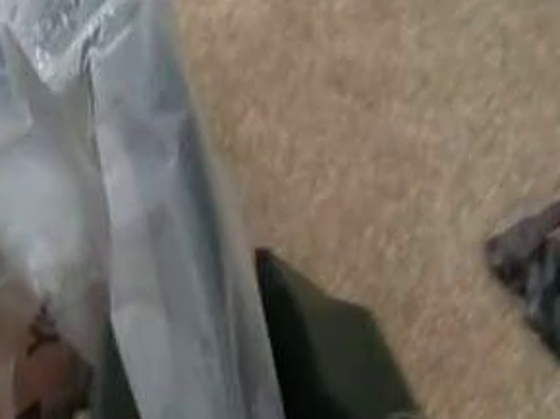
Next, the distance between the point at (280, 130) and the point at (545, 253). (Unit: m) About 0.138 meters, straight-line.
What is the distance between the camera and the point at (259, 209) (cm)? Depth: 35.5 centimeters.
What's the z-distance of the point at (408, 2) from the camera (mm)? Roughly 356 millimeters from the viewpoint.
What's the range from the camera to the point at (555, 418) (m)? The depth is 0.290 meters.
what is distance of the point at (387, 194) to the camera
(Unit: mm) 336 millimeters from the camera.
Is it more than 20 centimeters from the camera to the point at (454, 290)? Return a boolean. True
